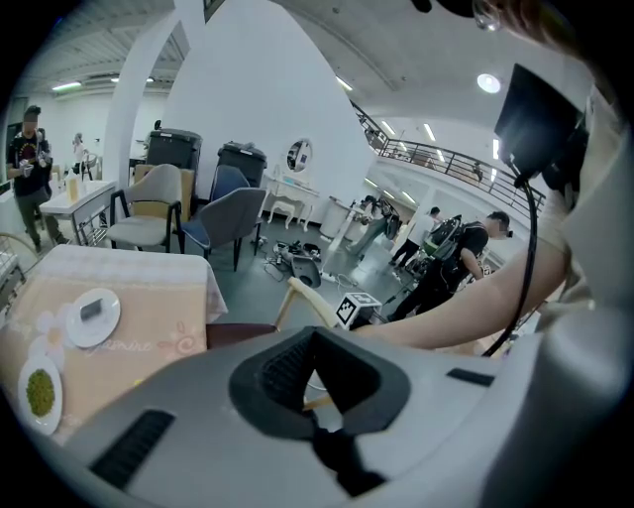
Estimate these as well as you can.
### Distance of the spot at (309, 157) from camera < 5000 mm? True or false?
True

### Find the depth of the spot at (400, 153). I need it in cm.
Around 426.2 cm.

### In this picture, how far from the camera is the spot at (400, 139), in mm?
Roughly 4418 mm from the viewpoint.

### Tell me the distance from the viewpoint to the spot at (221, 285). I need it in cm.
Looks like 111.8 cm.

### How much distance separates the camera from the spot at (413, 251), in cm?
Maybe 319.3 cm.

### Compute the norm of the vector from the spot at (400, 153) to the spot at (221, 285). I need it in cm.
628.0 cm

